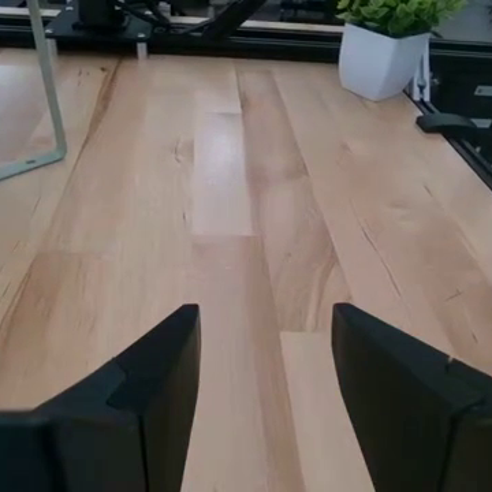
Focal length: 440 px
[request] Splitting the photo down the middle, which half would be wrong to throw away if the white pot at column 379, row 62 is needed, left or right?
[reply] right
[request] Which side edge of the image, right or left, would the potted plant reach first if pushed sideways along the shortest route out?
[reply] right
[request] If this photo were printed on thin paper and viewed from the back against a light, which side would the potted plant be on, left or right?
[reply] left
